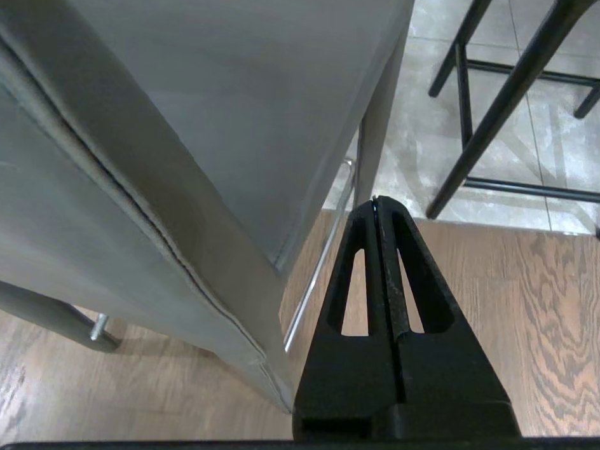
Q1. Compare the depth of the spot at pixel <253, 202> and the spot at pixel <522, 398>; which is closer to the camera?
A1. The spot at pixel <253, 202>

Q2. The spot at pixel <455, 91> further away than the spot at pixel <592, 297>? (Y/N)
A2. Y

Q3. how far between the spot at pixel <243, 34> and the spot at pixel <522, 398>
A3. 774 millimeters

